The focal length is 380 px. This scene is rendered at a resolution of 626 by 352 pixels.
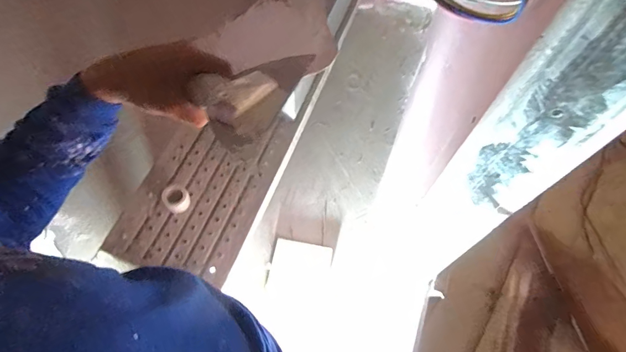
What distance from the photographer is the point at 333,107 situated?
6.081 ft

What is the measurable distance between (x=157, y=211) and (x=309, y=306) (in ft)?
2.074

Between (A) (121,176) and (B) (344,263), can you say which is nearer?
(B) (344,263)

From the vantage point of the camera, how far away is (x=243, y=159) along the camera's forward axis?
4.401ft

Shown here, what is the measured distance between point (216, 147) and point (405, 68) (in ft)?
3.876

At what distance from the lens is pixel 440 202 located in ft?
5.372

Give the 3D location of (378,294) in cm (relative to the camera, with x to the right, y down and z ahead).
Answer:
(24.2, 43.7, 141.8)

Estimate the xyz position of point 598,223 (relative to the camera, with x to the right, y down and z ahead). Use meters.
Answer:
(1.250, 0.209, 1.684)

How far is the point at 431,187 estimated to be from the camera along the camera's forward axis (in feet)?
5.553

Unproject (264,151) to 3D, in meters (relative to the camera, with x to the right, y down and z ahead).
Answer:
(-0.174, -0.085, 1.365)

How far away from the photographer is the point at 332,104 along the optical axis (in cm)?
185.2

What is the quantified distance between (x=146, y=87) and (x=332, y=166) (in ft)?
4.594

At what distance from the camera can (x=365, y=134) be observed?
184.5 centimetres

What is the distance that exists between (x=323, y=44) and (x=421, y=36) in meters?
1.072

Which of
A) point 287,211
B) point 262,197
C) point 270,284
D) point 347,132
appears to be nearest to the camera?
point 262,197

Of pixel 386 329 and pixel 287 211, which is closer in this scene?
pixel 386 329

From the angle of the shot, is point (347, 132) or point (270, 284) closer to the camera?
point (270, 284)

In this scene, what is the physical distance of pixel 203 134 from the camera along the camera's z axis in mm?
1342

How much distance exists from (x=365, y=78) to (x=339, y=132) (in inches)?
17.29

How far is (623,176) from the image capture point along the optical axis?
71.13 inches

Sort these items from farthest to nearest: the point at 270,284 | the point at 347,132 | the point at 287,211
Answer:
the point at 347,132 → the point at 287,211 → the point at 270,284

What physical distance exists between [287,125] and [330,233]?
485 mm

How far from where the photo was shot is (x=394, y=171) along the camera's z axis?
1.750 m
